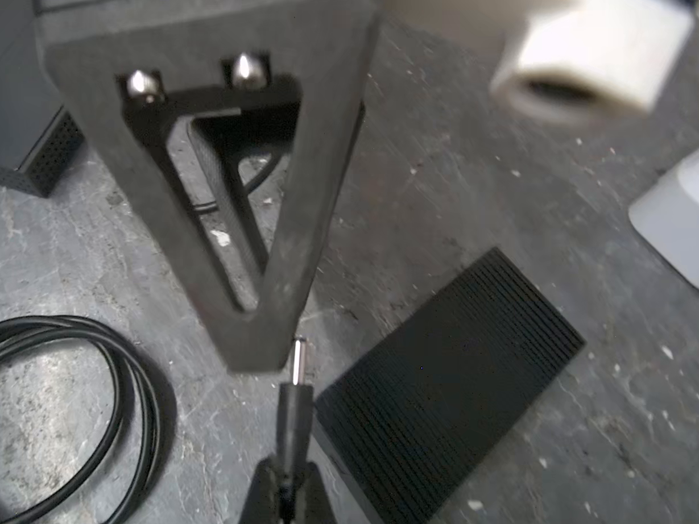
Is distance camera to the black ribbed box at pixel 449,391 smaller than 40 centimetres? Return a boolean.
True

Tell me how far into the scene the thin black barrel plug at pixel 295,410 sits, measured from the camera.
Around 8.5 centimetres.

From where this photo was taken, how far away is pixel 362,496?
It's roughly 17.0 centimetres from the lens.

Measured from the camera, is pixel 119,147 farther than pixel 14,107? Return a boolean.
False

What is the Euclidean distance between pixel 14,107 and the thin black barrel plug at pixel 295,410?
About 24.9 centimetres, straight-line.

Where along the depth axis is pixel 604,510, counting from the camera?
21.8 centimetres.

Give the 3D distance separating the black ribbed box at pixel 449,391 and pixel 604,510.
It's about 10.4 centimetres.

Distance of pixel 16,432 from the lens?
About 16.0 centimetres.

